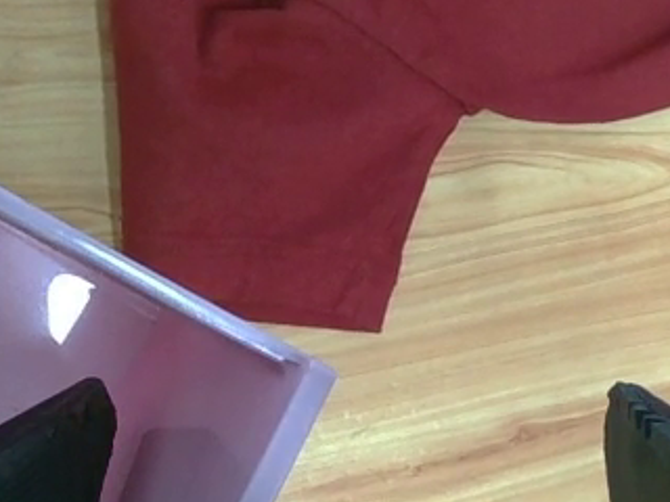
- From the camera's point of view, how much farther is the surface at (x=639, y=316) than the surface at (x=26, y=111)? In centimetres, please.
= 10.4
- From the camera's point of view, how much farther is the surface at (x=403, y=216) than the surface at (x=222, y=116)? In centimetres, please.
= 4.9
- i need the depth for the surface at (x=380, y=339)
In centimetres, please.
= 37.4
- How far is the surface at (x=285, y=84) from where the picture was taken? In centimetres, please.
= 33.2
